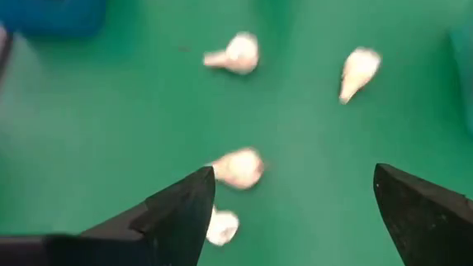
Q: Estimate how far the blue basket at (41, 11) sits to the left or right of the gripper tips.
A: 282 millimetres to the left
Q: The white garlic bulb at (237, 59): lateral and vertical shift needed to align the TCP?
A: 44 millimetres to the left and 27 millimetres up
Q: In the approach direction, what's the distance between the fingertips and the blue basket at (41, 11)?
A: 256 millimetres
Q: Vertically, in the gripper's view, how far is the blue basket at (41, 11) from the jaws' center line?
A: 82 millimetres up
